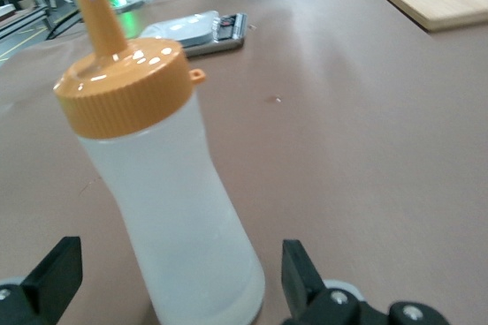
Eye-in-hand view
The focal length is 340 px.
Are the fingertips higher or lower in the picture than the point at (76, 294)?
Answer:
higher
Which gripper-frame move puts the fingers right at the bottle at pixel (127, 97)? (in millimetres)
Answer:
left: 16 millimetres, up: 73 millimetres, back: 41 millimetres
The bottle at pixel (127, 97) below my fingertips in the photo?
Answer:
no
